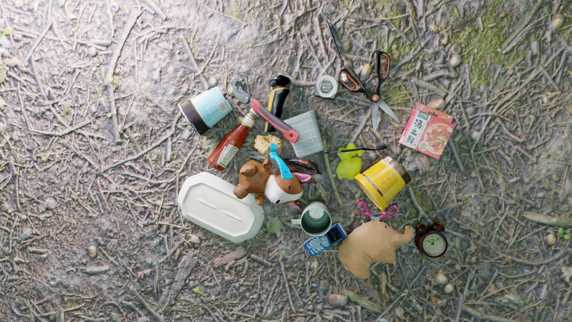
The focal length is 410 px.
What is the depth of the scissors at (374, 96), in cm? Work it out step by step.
Edges: (379, 50), (398, 123)
Actual size across the view: about 20.7 cm
Size in the image = sqrt((398 - 379)^2 + (123 - 50)^2) = 75 px
Depth = focal length * actual size / size in the image = 410 * 20.7 / 75 = 113.2 cm
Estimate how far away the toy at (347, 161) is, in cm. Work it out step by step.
Edges: (350, 142), (350, 179)
Actual size across the view: about 10.5 cm
Size in the image = 179 - 142 = 37 px
Depth = focal length * actual size / size in the image = 410 * 10.5 / 37 = 116.4 cm
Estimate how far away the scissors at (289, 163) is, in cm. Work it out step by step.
Edges: (248, 156), (319, 170)
Actual size across the view: about 20.7 cm
Size in the image = sqrt((319 - 248)^2 + (170 - 156)^2) = 72 px
Depth = focal length * actual size / size in the image = 410 * 20.7 / 72 = 117.9 cm
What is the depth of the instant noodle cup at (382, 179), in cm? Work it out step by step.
Edges: (367, 195), (402, 165)
Actual size across the view: about 12.8 cm
Size in the image = sqrt((402 - 367)^2 + (195 - 165)^2) = 46 px
Depth = focal length * actual size / size in the image = 410 * 12.8 / 46 = 114.1 cm
